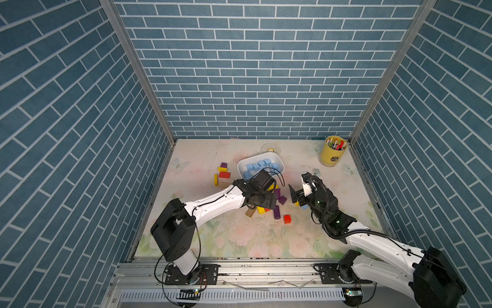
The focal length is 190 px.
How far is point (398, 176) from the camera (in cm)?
87.4
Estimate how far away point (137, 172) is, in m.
0.900
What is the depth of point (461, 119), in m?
0.610
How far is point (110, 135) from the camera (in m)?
0.730
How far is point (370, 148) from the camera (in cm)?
108.8
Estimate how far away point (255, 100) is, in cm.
104.0
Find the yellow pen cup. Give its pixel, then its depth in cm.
(335, 146), 106.8 cm
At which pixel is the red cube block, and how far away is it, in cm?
(287, 218), 88.1 cm
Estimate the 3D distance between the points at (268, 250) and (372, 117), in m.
0.914
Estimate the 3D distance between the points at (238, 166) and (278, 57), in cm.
57.2
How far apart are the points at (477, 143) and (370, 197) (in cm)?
51.1
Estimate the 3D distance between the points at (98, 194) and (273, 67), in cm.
88.5
